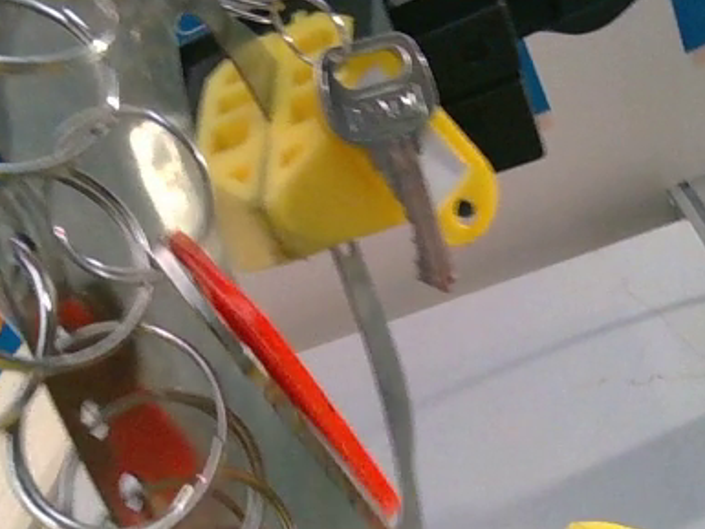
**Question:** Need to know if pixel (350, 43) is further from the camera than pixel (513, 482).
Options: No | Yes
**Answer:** No

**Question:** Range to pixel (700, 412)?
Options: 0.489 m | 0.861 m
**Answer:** 0.489 m

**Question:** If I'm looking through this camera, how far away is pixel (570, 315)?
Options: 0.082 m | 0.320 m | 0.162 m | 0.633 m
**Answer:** 0.633 m

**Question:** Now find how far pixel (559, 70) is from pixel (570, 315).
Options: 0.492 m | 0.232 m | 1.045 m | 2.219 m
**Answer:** 0.232 m

